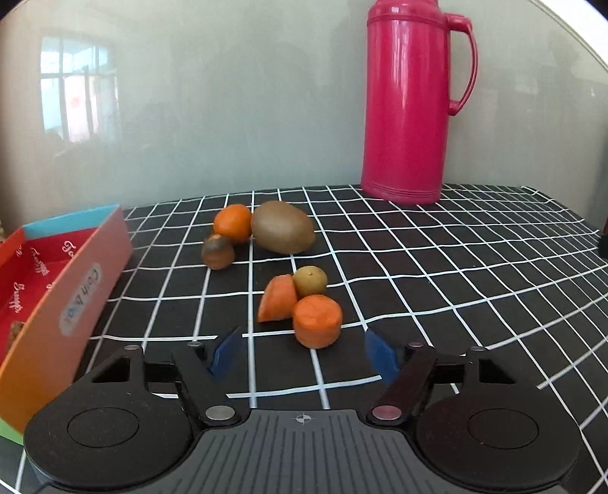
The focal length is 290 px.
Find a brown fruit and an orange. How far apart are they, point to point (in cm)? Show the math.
Brown fruit: pixel (281, 228), depth ≈ 25.0 cm
Orange: pixel (233, 222), depth ≈ 26.6 cm
Offset in the image plane ≈ 4.9 cm
Depth offset = 26.6 − 25.0 = 1.6 cm
Distance = √(offset in the image plane² + depth offset²) = √(4.9² + 1.6²) = 5.2 cm
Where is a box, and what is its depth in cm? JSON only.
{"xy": [75, 259], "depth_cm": 15.8}
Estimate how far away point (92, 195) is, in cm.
41.2
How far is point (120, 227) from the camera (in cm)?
24.4
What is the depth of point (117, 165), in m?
0.398
